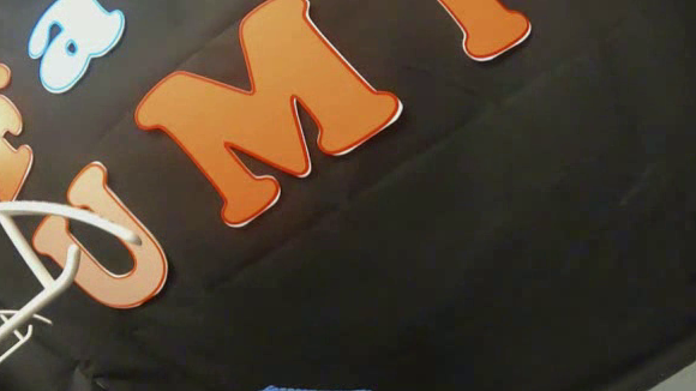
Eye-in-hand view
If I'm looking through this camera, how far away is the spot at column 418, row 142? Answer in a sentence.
The estimated depth of the spot at column 418, row 142 from the camera is 62.3 centimetres.
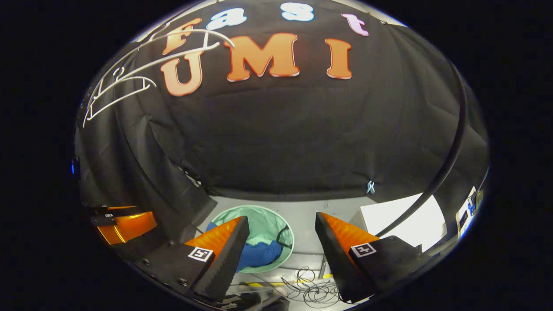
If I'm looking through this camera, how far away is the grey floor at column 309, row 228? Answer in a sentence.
The estimated depth of the grey floor at column 309, row 228 from the camera is 89.7 centimetres.
